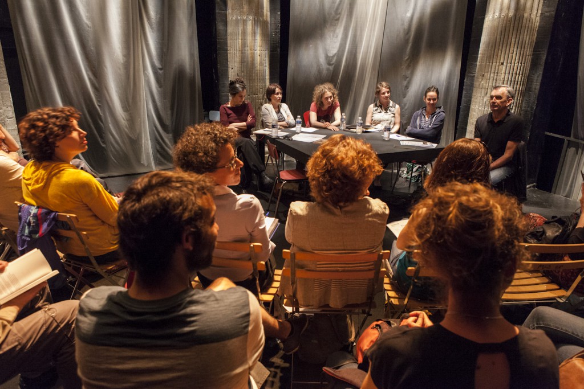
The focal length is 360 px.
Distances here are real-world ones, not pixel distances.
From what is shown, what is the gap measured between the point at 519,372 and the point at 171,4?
18.7 feet

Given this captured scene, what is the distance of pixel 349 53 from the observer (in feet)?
20.4

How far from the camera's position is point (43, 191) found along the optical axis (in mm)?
2041

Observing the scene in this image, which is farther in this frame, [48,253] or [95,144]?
[95,144]

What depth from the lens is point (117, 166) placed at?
5.17m

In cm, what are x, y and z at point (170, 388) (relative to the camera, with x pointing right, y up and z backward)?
(-30, -48, -90)

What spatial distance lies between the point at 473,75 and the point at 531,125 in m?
1.11

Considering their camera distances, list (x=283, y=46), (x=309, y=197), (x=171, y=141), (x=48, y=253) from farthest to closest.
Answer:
(x=283, y=46), (x=171, y=141), (x=309, y=197), (x=48, y=253)

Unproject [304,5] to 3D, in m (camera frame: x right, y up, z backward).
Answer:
(0.21, 3.12, -5.97)

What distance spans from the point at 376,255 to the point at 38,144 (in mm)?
1965

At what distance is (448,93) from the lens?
5.68 metres

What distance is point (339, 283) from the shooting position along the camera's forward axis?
184 cm

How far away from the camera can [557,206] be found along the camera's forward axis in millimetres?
4352

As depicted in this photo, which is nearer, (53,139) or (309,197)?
(53,139)

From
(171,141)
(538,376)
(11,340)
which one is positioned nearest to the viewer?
(538,376)

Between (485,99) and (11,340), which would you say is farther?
(485,99)

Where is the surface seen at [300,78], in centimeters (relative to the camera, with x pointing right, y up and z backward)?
(15, 204, -634)

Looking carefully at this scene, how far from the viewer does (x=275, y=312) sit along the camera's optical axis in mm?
2068

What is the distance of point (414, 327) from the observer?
926mm

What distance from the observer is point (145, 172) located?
539 centimetres

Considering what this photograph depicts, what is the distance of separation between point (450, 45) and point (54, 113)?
5.37 meters

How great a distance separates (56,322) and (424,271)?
1.67 metres

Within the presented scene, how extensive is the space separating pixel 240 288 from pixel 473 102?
477 centimetres
